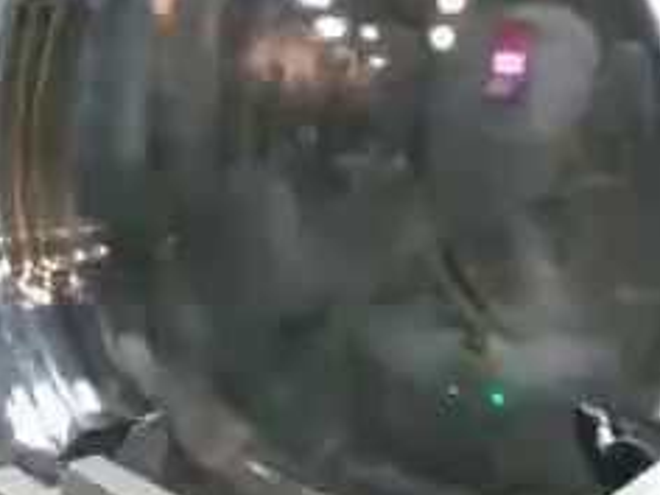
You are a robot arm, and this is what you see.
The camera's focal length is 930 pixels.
measured depth of the spot at x=639, y=384 - 0.380 m.
range to the spot at x=496, y=415 - 0.441 m.
distance from the spot at x=639, y=384 to the spot at x=616, y=46 - 0.137 m.
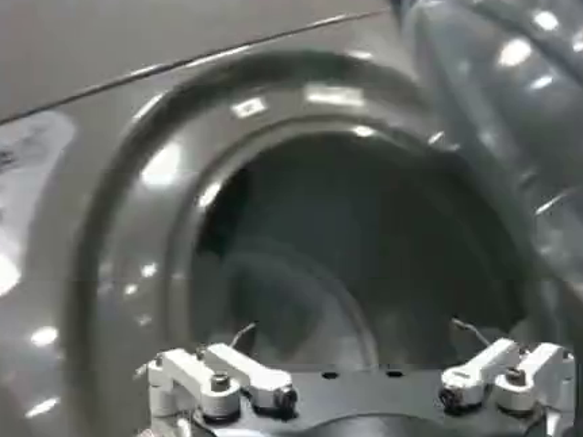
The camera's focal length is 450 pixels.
measured depth of the spot at x=403, y=58 - 0.603 m.
range to the spot at x=356, y=202 - 0.468 m.
distance from the spot at x=356, y=202 to the spot at x=130, y=49 - 0.263 m.
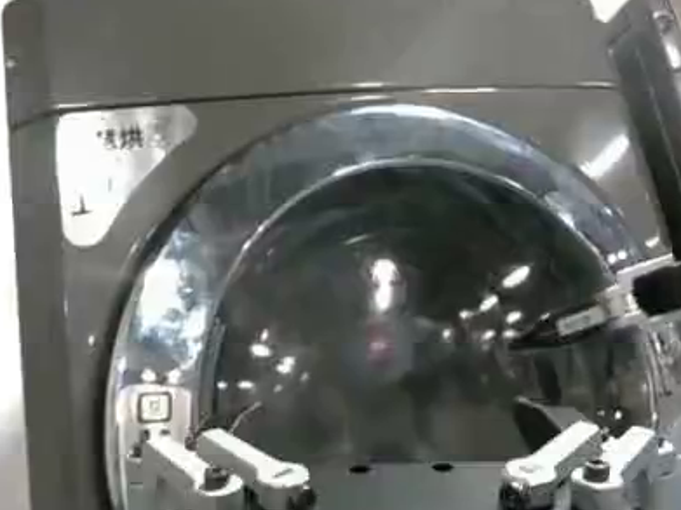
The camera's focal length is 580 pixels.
measured depth of the spot at x=565, y=279 - 0.562 m.
range to the spot at x=650, y=342 - 0.542 m.
distance from the spot at x=650, y=342 to the spot at x=634, y=98 - 0.366 m.
